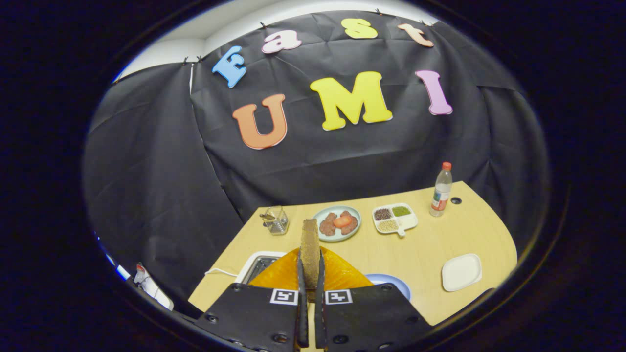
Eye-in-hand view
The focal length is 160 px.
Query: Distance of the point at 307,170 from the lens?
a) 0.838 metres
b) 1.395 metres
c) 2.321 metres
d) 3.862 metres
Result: a
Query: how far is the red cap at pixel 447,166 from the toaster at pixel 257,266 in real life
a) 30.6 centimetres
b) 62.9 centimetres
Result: b
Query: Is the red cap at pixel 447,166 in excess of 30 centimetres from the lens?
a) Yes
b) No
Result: a
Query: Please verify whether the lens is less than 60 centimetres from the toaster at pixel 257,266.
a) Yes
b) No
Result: a
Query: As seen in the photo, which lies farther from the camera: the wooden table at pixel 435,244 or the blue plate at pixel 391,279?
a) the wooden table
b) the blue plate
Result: a
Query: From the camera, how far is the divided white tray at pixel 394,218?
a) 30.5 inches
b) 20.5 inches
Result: b
